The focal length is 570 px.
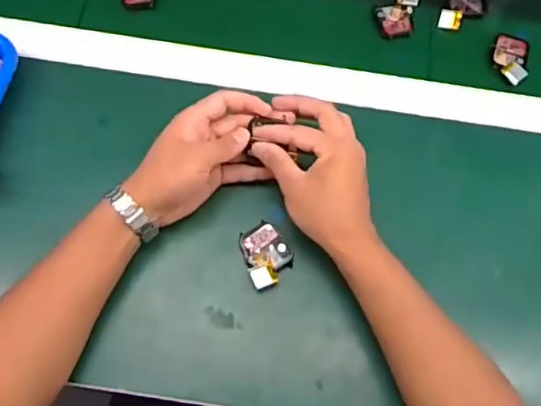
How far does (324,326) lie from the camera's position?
488mm

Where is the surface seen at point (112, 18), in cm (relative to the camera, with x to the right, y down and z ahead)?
(-16.6, -19.3, 59.9)

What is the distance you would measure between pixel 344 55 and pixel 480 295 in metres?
0.282

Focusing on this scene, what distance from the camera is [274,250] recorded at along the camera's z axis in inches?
19.88

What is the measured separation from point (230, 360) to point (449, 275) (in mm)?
224

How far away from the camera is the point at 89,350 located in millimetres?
468

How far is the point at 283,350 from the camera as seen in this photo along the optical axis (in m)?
0.485

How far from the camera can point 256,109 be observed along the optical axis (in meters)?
0.489

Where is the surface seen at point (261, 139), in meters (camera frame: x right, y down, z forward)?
(-0.008, -0.054, 0.488)

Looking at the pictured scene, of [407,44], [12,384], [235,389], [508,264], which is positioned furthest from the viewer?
[407,44]

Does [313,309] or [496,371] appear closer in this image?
[496,371]

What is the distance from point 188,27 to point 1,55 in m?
0.188

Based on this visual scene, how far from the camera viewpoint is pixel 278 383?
47.6 cm

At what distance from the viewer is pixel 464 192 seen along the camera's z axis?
54.5 cm

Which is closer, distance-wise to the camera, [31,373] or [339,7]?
[31,373]

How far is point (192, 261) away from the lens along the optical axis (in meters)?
0.501

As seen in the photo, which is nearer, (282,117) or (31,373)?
(31,373)

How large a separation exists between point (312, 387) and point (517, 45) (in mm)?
403

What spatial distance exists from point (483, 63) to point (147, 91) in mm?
345

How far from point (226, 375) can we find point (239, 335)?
1.34 inches

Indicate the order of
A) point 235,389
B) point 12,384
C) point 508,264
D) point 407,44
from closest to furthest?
point 12,384, point 235,389, point 508,264, point 407,44

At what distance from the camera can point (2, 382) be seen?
1.389 feet

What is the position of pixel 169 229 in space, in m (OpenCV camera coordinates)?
(-0.089, 0.023, 0.503)
